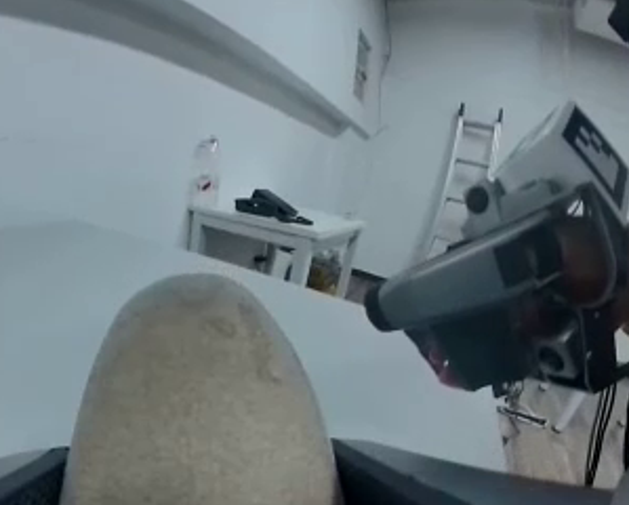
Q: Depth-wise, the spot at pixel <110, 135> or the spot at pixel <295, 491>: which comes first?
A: spot at pixel <295, 491>
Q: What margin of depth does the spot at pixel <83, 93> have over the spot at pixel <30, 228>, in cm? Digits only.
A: 10.9
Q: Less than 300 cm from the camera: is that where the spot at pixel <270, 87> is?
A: yes
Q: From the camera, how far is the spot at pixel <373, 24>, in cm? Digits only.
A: 237.5
